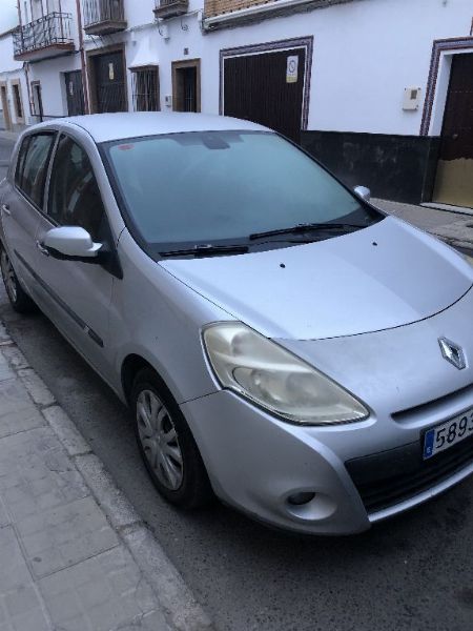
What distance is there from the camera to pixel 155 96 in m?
16.2

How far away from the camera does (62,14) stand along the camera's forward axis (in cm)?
2042

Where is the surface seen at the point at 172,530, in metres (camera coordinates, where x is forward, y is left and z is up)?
(2.30, 0.27, -0.90)

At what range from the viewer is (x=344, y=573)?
6.86 ft

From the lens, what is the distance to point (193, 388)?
1968mm

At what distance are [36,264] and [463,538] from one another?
2.88 meters

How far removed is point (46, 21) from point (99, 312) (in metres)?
23.0

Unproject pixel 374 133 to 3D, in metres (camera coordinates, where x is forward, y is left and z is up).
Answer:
(9.48, -2.39, 3.15)

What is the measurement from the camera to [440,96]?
8398 mm

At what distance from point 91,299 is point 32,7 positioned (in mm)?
26446

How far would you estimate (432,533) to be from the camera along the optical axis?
2268 mm

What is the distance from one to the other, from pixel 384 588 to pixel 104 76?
20047mm

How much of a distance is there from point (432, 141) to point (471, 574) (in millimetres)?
7802

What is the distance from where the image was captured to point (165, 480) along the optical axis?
2.36m

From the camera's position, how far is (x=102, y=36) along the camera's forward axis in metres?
18.1

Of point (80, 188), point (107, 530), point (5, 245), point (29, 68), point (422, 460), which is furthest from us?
point (29, 68)

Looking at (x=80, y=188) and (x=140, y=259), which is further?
(x=80, y=188)

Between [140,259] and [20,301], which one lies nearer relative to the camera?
[140,259]

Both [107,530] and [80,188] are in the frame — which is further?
[80,188]

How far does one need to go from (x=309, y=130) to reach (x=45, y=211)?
8513 millimetres

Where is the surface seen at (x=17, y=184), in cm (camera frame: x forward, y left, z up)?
(412, 165, 98)

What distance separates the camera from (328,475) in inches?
69.1

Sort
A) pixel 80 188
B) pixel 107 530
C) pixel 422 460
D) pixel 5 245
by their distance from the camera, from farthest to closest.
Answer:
1. pixel 5 245
2. pixel 80 188
3. pixel 107 530
4. pixel 422 460
